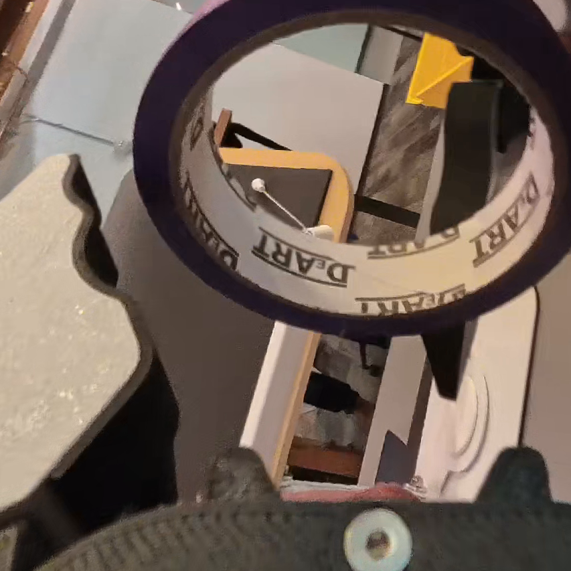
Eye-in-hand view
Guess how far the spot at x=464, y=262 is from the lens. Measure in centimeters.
13.4 cm
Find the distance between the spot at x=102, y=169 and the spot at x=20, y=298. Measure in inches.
193.4 in
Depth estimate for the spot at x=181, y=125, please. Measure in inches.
4.2 in
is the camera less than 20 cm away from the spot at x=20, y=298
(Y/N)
Y
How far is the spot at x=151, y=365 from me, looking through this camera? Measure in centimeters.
7.8 cm
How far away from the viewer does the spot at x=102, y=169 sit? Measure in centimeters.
468.0 cm
